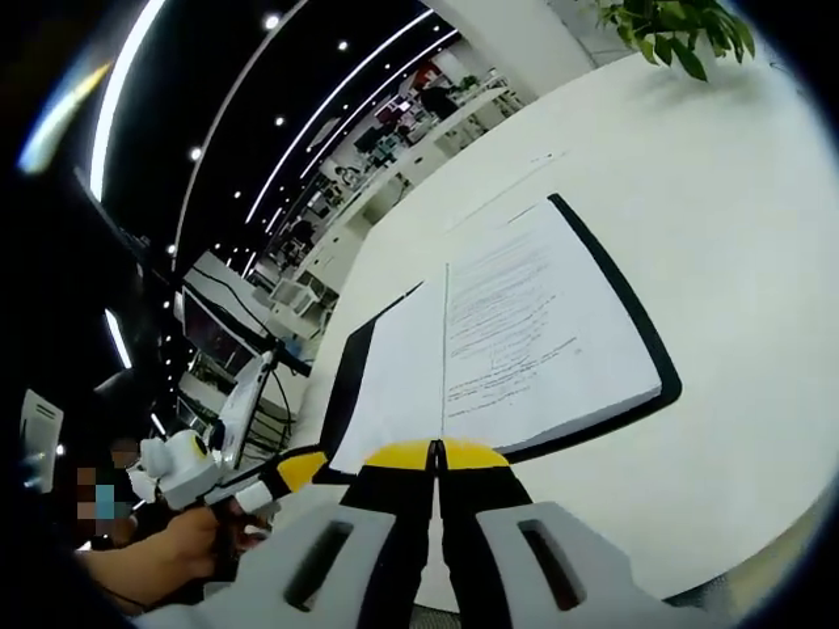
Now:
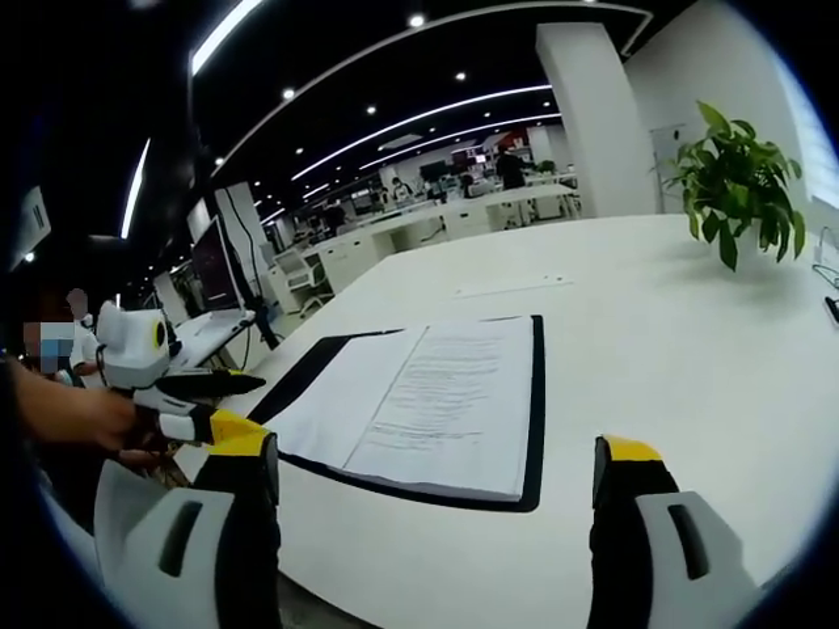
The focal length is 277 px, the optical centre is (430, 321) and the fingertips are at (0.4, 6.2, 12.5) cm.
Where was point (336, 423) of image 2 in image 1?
[407, 413]
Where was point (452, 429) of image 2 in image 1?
[540, 350]
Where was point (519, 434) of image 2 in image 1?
[620, 314]
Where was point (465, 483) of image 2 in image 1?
[593, 405]
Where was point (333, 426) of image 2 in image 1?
[405, 418]
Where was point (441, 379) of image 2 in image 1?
[494, 304]
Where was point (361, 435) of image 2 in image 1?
[441, 412]
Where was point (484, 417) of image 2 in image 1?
[567, 318]
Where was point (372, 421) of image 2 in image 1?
[445, 389]
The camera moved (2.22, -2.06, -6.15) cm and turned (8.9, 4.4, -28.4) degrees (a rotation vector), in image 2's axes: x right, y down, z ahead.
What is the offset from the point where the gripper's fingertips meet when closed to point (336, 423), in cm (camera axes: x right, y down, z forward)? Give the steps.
In image 1: (407, 413)
Lens distortion: too large to triangulate
Depth by eye ~ 33.2 cm
Right of the camera ~ -12.4 cm
Down from the camera ~ 13.5 cm
Offset = (right, down, depth) - fingertips = (-12.4, 13.5, 33.2) - (0.4, 6.2, 12.5) = (-12.8, 7.3, 20.7) cm
Between the fingers? no
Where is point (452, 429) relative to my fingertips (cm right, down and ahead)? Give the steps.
In image 1: (540, 350)
Lens distortion: too large to triangulate
Depth by eye ~ 27.2 cm
Right of the camera ~ 2.3 cm
Down from the camera ~ 11.2 cm
Offset = (right, down, depth) - fingertips = (2.3, 11.2, 27.2) - (0.4, 6.2, 12.5) = (1.9, 5.0, 14.7) cm
Between the fingers? no
